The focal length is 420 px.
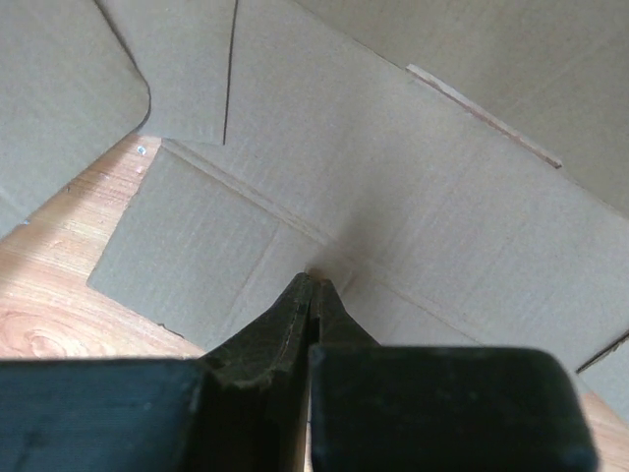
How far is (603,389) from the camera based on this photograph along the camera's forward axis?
15.3cm

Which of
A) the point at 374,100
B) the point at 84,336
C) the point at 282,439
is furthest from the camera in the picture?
the point at 84,336

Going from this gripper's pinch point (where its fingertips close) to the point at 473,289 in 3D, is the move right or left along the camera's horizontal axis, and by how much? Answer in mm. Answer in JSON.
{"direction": "right", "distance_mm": 58}

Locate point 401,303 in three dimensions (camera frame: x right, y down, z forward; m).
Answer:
(0.032, 0.024, 0.152)

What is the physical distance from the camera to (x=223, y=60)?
0.142m

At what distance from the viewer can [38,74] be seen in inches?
5.68

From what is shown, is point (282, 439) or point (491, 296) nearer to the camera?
point (282, 439)

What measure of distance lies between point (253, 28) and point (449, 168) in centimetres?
8.1

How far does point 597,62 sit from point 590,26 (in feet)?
0.038

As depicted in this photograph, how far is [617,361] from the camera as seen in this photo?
0.151 m

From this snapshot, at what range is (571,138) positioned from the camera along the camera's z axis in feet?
0.452

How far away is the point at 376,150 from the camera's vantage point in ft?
0.472

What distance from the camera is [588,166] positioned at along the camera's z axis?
14.0cm

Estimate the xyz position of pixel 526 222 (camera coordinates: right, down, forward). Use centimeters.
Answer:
(7.5, -0.5, 14.5)

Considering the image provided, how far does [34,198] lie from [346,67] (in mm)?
119

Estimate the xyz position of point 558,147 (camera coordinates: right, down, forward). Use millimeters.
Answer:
(83, -30, 139)

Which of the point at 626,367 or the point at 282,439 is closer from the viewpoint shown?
the point at 282,439

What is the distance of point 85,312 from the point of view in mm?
160

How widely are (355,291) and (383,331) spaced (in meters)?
0.019

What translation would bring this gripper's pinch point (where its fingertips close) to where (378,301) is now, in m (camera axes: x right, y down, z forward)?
(0.024, 0.007, 0.003)

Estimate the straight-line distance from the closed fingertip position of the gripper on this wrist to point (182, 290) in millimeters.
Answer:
49

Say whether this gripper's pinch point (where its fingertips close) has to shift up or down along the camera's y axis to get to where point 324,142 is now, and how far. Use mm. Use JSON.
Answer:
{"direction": "up", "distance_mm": 49}

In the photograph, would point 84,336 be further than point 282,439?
Yes

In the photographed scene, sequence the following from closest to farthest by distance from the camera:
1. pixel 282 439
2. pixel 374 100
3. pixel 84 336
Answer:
pixel 282 439
pixel 374 100
pixel 84 336

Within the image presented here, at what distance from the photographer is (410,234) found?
0.148 metres

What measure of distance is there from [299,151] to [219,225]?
0.039 meters

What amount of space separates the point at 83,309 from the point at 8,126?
6.9cm
